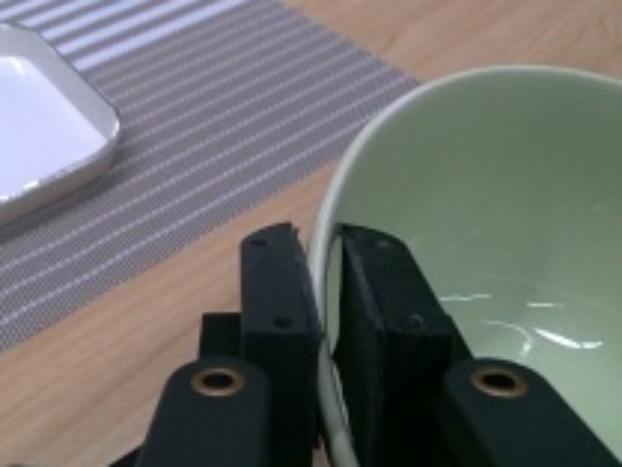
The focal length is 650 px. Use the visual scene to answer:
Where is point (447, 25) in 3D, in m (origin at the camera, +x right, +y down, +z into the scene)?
(0.084, -0.129, 0.408)

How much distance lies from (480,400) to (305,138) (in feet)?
0.87

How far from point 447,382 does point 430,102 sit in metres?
0.09

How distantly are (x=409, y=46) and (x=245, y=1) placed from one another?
0.370 ft

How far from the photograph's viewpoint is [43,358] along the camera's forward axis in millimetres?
232

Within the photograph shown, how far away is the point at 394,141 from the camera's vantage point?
146 mm

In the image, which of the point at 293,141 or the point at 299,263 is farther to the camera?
the point at 293,141

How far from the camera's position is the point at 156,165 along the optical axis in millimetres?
308

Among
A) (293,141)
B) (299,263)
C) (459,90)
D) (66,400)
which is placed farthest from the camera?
(293,141)

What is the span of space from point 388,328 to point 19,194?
0.23 metres

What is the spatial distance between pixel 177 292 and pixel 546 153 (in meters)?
0.15

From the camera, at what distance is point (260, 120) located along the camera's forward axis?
0.34 meters

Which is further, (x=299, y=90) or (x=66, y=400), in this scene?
(x=299, y=90)

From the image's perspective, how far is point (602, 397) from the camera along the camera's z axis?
17.8cm

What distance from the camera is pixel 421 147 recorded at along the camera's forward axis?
0.16m

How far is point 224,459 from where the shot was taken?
0.06m

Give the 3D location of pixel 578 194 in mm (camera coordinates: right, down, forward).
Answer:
(72, -10, 179)

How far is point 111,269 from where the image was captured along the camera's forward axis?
0.862 ft

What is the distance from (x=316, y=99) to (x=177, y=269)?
13.5 cm

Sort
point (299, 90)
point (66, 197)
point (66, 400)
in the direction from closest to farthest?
point (66, 400) < point (66, 197) < point (299, 90)

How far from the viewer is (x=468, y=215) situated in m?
0.18

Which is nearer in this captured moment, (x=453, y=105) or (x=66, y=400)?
(x=453, y=105)

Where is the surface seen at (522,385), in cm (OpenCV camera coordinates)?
(2.3, 1.7, 7.3)
